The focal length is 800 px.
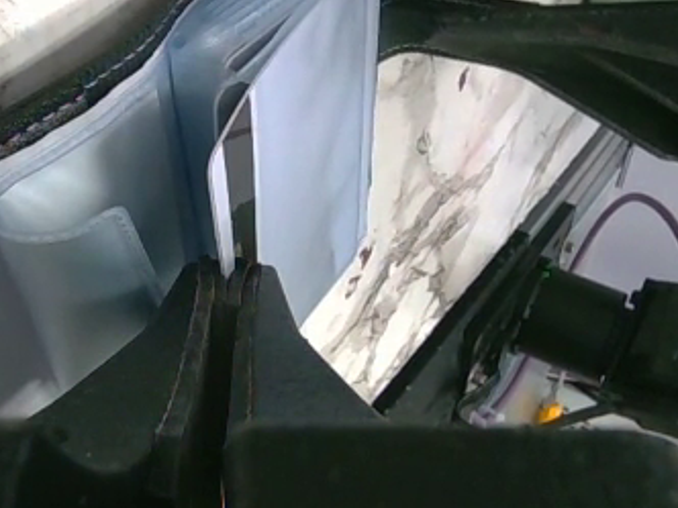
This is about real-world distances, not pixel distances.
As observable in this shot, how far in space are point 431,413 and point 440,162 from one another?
184mm

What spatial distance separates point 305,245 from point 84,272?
2.79 inches

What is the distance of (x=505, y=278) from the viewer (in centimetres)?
49.1

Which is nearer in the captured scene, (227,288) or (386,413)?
(227,288)

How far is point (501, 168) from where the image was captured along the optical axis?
405mm

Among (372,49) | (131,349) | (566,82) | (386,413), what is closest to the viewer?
(131,349)

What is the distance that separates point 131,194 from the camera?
13.7 cm

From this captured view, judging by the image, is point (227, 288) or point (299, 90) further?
point (299, 90)

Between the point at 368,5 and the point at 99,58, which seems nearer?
the point at 99,58

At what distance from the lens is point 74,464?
1.63 inches

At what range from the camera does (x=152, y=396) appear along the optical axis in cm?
8.4

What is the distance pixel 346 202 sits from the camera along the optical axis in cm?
20.4

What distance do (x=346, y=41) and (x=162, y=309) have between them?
0.271ft

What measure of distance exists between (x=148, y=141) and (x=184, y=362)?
0.05m

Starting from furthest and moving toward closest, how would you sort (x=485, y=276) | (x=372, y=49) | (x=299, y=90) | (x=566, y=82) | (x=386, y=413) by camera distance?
(x=485, y=276) > (x=386, y=413) > (x=566, y=82) > (x=372, y=49) > (x=299, y=90)

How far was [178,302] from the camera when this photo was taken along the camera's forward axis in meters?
0.12

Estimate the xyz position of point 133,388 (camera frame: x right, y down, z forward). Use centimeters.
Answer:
(-2.2, 1.4, 8.6)

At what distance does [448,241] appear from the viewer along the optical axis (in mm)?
369

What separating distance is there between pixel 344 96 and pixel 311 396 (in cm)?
10.7

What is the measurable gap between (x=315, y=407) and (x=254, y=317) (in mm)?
31

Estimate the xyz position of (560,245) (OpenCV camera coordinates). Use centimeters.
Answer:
(16.3, -0.7, 61.2)

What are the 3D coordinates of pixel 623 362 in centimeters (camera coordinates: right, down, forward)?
(16.9, 6.4, 50.2)

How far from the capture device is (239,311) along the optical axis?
115 mm
